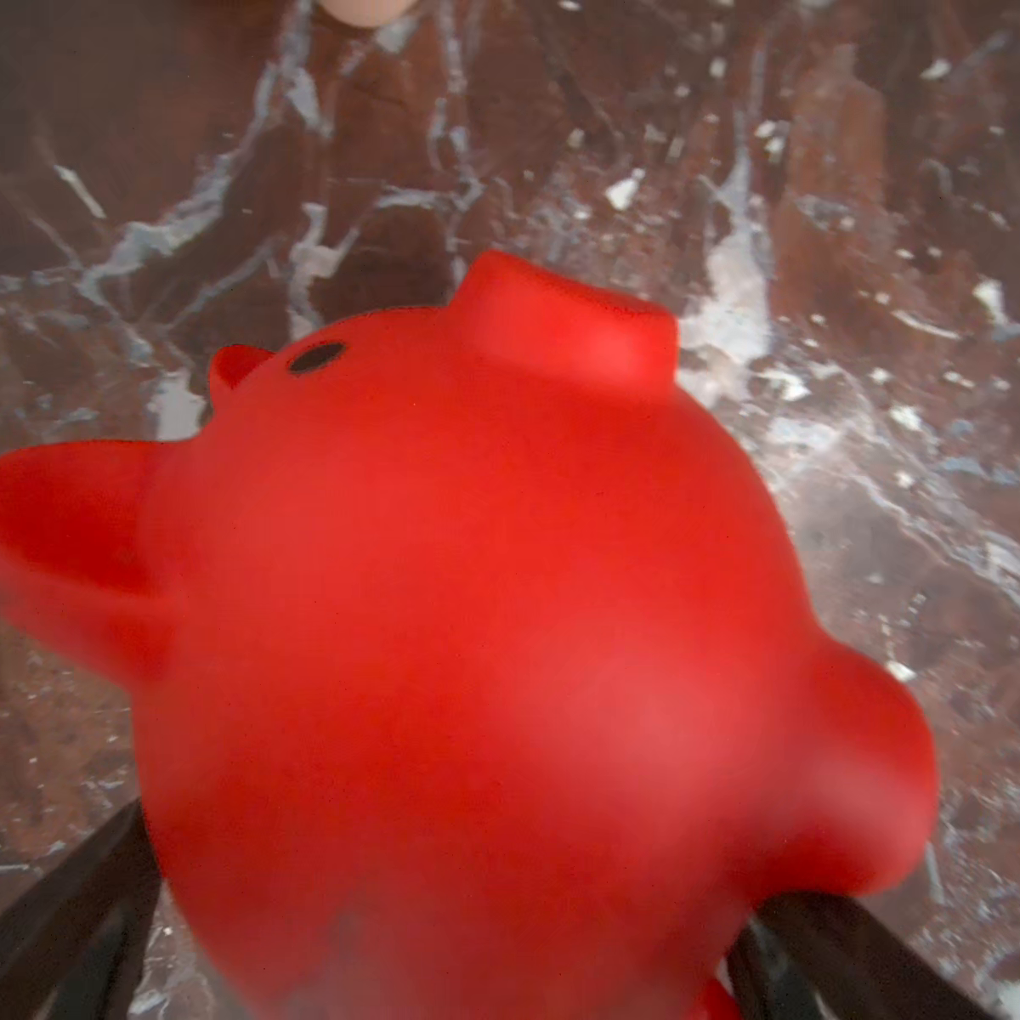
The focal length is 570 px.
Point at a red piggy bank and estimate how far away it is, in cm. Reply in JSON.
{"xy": [484, 618], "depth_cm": 5.4}
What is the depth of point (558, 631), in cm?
5.4
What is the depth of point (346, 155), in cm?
13.0
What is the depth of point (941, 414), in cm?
14.0
